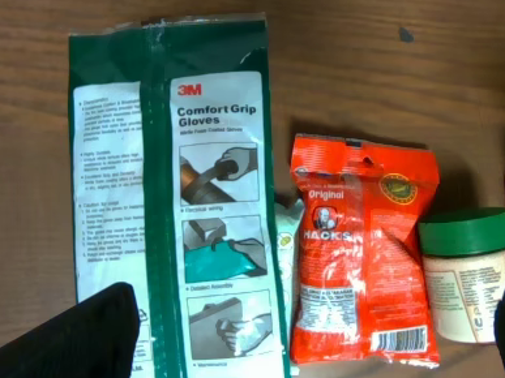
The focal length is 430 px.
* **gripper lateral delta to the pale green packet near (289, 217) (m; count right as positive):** -0.017
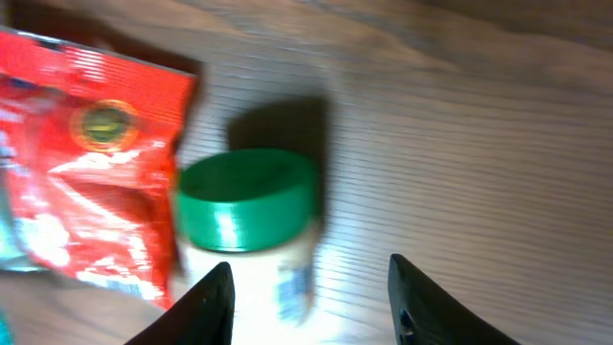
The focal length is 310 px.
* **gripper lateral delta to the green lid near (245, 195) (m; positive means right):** -0.024
